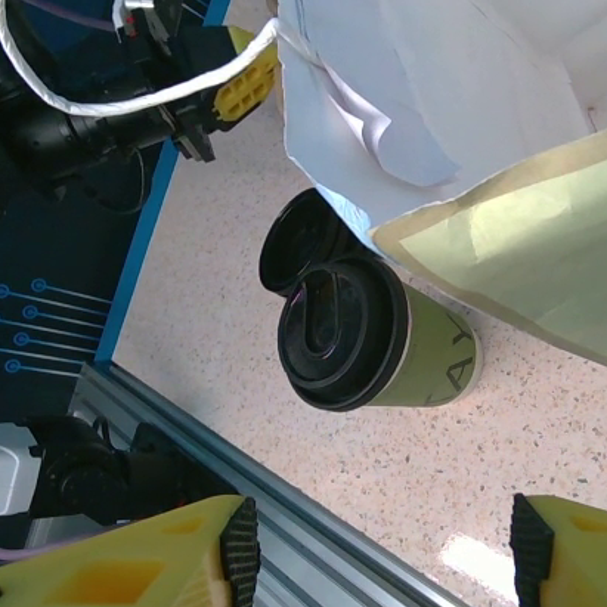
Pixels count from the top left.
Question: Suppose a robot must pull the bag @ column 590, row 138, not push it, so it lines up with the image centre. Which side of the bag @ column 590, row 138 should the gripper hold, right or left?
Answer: Left.

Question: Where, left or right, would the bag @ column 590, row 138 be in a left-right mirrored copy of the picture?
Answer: Left.

